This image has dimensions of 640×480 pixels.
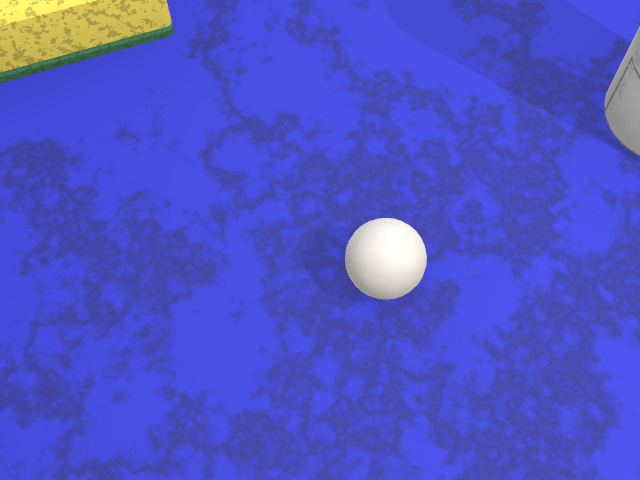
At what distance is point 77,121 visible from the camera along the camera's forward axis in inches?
14.64

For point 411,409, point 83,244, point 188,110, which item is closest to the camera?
point 411,409

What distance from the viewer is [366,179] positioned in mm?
357

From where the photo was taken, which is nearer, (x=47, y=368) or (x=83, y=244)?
(x=47, y=368)

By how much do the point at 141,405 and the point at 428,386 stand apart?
109mm

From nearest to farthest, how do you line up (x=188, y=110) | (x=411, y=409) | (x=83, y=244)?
(x=411, y=409) < (x=83, y=244) < (x=188, y=110)

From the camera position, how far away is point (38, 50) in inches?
14.59

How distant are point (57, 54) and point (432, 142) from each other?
17.4cm

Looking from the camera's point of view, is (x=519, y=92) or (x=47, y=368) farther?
(x=519, y=92)

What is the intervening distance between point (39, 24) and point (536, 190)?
8.87 inches

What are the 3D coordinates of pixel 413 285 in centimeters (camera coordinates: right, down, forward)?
(3.6, 1.7, 31.6)

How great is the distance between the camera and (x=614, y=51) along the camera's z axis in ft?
1.270

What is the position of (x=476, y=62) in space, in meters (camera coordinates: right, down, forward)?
(0.073, -0.082, 0.385)

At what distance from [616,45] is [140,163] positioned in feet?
0.743

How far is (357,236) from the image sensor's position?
12.44 inches

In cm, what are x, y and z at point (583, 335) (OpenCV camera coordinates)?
(10.3, 3.7, 32.5)

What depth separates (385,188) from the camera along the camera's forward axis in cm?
35.5

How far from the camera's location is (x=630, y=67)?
336 millimetres

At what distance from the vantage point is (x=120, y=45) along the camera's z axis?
38.6 cm

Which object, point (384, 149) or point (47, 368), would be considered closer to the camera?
point (47, 368)

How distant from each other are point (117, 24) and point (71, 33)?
21 mm

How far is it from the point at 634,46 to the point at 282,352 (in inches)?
7.32

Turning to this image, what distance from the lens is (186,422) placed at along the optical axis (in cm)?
31.1
